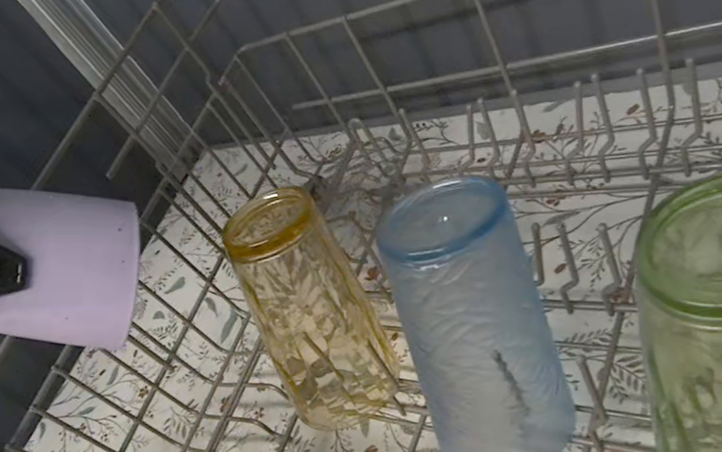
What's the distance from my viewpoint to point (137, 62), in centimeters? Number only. 88.0
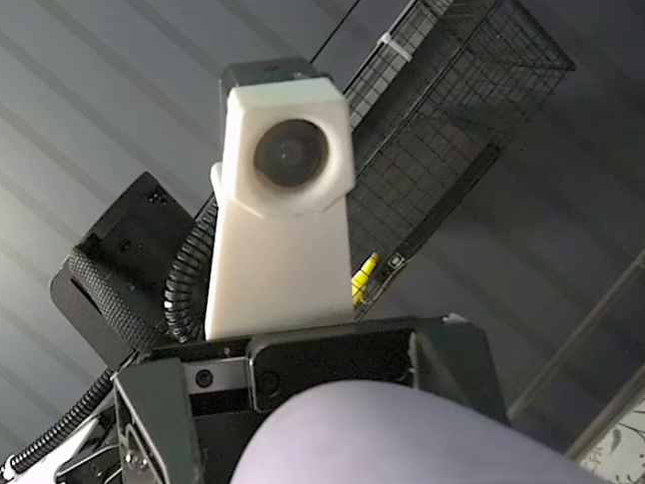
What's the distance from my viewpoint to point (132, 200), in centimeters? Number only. 26.6
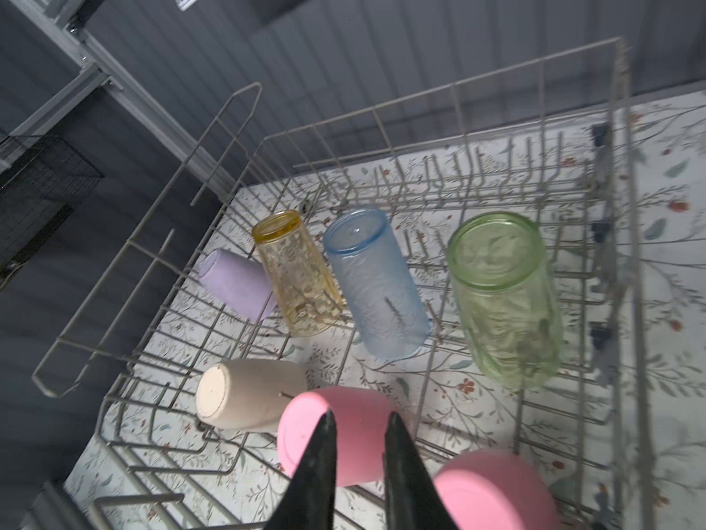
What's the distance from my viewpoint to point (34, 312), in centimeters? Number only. 60.0
